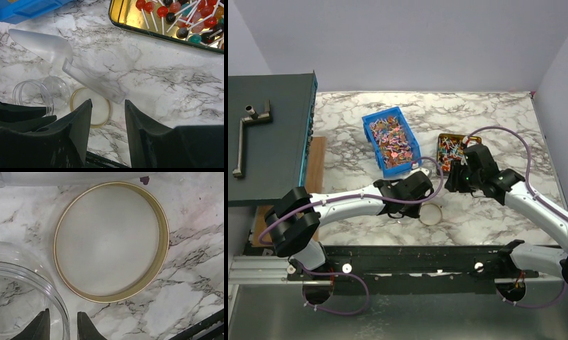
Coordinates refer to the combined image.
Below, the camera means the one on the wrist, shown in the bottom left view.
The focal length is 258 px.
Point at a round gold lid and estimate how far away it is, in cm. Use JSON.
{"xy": [112, 242], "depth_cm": 19.0}
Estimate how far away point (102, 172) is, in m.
0.172
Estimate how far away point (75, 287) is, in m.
0.196
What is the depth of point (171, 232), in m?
0.198
